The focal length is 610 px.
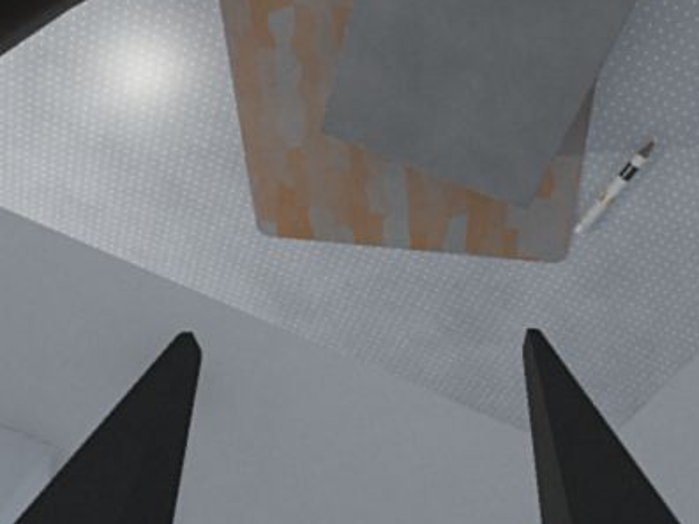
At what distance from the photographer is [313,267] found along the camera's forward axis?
0.616m

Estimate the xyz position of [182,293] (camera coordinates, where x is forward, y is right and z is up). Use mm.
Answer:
(1652, -432, -81)

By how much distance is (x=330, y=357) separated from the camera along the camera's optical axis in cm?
165.5

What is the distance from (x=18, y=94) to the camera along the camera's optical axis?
585 millimetres

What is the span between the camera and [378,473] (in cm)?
190.0

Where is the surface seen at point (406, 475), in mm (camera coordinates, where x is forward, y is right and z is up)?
(1872, 181, -650)

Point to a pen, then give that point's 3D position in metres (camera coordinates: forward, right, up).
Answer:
(615, 187), at (0.476, 0.218, 0.061)

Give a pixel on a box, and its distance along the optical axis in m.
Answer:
(484, 9), 0.350 m

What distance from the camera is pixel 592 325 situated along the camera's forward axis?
57.2cm

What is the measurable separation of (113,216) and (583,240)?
46.3cm

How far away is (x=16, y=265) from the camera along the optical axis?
174.4 centimetres

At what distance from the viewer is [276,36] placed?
485 mm

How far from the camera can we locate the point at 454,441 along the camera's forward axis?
1.732 metres
